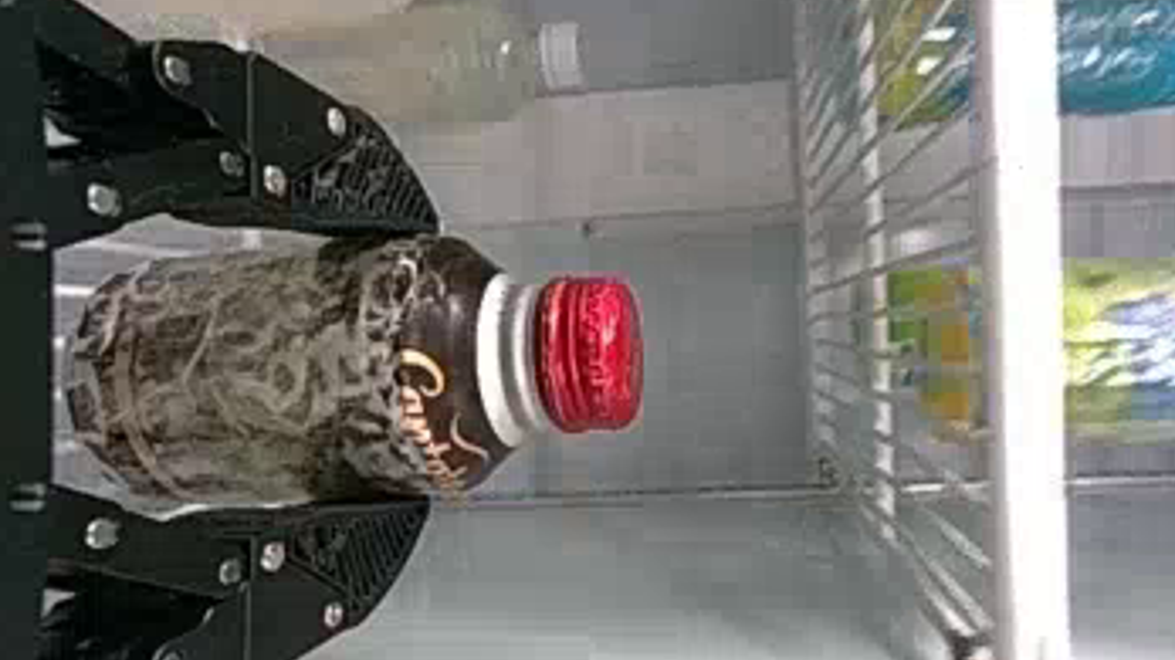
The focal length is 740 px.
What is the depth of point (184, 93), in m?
0.115
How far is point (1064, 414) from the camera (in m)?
0.215
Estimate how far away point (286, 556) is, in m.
0.130
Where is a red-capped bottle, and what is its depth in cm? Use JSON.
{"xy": [343, 370], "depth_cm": 16.6}
